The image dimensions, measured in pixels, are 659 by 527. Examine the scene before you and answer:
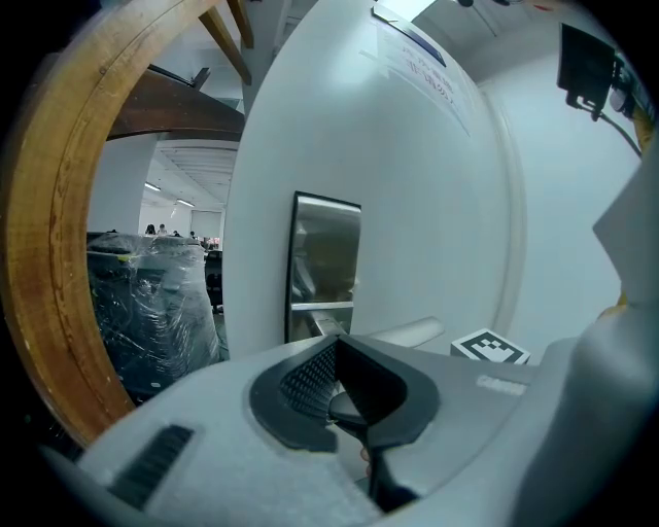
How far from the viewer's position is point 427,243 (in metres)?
0.206

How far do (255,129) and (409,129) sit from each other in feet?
0.690

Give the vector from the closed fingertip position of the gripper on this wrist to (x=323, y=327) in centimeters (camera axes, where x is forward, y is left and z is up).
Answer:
(3.5, 1.6, -1.1)

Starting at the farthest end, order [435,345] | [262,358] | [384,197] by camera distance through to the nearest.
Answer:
[435,345]
[384,197]
[262,358]

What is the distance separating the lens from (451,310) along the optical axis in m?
0.259

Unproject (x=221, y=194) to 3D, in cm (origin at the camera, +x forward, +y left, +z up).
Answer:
(277.1, 235.1, 145.8)

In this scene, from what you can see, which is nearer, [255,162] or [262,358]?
[262,358]

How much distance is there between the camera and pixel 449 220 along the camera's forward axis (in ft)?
0.733

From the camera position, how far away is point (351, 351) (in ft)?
0.287

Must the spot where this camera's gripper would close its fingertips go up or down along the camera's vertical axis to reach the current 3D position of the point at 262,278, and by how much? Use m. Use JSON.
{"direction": "up", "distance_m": 0.038}

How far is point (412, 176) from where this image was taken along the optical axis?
183 mm

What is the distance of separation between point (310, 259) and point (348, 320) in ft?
0.260

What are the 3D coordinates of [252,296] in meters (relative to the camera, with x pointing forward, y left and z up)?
(0.131, 0.072, -0.032)

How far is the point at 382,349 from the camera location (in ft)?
0.269

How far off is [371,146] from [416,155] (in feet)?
0.271

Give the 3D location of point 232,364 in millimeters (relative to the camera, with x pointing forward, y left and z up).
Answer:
(64, 52, -54)

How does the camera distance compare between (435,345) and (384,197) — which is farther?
(435,345)

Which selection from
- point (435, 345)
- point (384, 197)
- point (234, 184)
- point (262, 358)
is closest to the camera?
point (262, 358)

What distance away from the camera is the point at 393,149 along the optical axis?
0.553 ft

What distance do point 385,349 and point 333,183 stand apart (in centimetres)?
14.9

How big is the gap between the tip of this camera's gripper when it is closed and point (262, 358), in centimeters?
5.9

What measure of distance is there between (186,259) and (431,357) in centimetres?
100.5

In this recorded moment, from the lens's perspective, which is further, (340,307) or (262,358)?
(340,307)

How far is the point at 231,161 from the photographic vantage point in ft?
6.887

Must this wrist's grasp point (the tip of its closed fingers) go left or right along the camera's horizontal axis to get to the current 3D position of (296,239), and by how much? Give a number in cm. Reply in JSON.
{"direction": "left", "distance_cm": 4.0}

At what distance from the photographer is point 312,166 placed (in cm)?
13.7

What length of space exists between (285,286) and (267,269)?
0.024m
